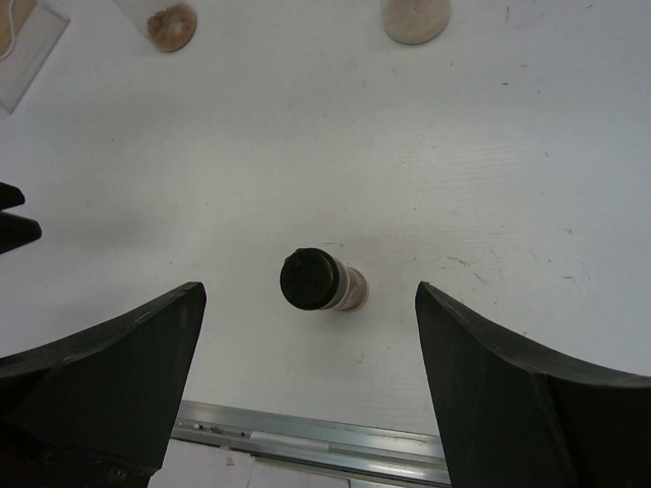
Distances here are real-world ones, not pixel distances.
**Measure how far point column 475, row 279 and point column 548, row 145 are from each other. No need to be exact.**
~13 cm

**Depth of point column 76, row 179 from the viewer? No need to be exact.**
48 cm, roughly.

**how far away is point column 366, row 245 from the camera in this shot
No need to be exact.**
About 36 cm.

